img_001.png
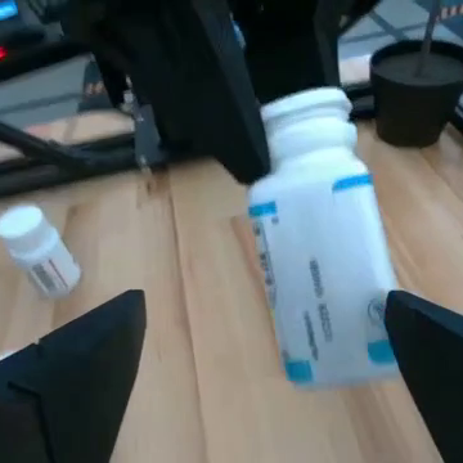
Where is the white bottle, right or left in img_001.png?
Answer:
Right
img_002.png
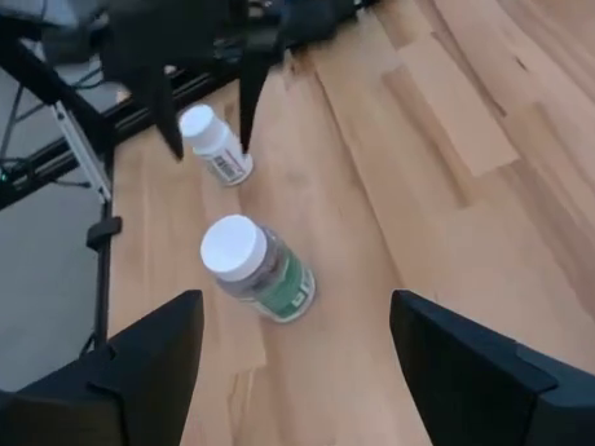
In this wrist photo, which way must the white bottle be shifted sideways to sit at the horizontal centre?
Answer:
Right
